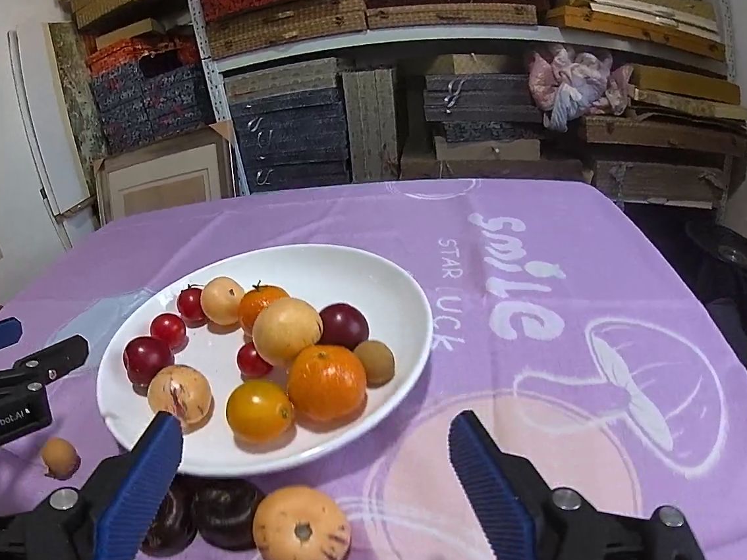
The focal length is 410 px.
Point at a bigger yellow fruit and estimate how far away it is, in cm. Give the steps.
Location: (289, 326)
Opposite edges: (257, 350), (313, 308)
Size in pixels = √((313 − 257)² + (350 − 308)²) = 70 px
True size ≈ 4.6 cm
Depth = focal length × true size ÷ size in pixels = 410 × 4.6 ÷ 70 = 26.9 cm
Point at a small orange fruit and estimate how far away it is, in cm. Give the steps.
Location: (326, 376)
Opposite edges: (288, 382), (365, 385)
Size in pixels = √((365 − 288)² + (385 − 382)²) = 77 px
True size ≈ 4.6 cm
Depth = focal length × true size ÷ size in pixels = 410 × 4.6 ÷ 77 = 24.5 cm
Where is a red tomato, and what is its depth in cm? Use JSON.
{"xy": [253, 367], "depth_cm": 28.4}
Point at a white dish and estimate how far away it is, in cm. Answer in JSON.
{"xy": [322, 275], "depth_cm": 38.2}
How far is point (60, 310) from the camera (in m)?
0.485
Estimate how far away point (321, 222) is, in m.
0.544
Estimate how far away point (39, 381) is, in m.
0.167
